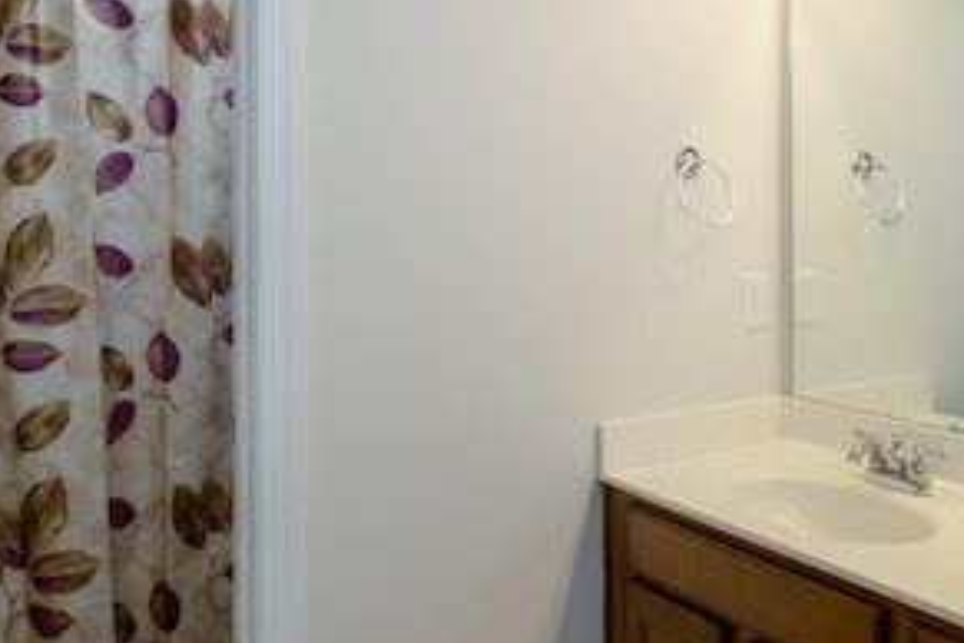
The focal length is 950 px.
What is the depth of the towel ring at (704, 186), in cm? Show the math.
Opposite edges: (698, 145), (698, 227)
True span ≈ 18.1 cm
Span in pixels = 227 - 145 = 82 px
Distance = focal length * true span / span in pixels = 950 * 18.1 / 82 = 209.7 cm
